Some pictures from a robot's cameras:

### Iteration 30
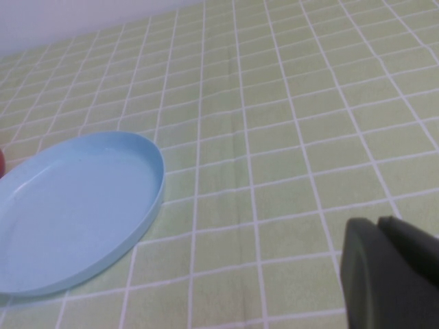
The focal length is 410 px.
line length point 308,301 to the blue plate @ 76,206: 227mm.

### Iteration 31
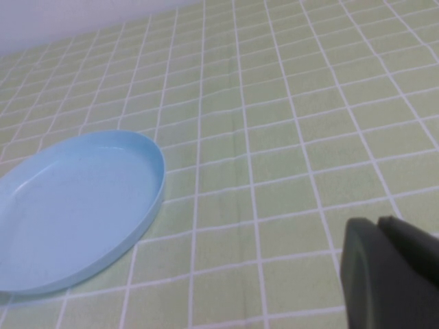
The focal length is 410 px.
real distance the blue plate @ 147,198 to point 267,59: 241mm.
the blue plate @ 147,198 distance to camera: 362mm.
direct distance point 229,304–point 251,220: 70mm.
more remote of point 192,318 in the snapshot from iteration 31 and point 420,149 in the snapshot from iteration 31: Point 420,149 in the snapshot from iteration 31.

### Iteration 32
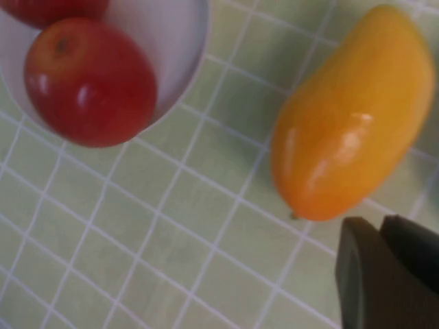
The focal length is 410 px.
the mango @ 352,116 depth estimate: 205mm.
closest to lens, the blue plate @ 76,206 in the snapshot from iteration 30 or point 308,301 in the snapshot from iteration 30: Point 308,301 in the snapshot from iteration 30.
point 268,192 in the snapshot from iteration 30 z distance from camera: 334mm.
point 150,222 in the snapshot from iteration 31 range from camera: 336mm.
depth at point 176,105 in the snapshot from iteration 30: 478mm.
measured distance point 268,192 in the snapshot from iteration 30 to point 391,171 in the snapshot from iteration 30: 94mm.
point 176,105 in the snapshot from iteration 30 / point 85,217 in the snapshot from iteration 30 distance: 175mm.
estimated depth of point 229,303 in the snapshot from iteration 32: 302mm.
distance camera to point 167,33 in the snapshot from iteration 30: 662mm.
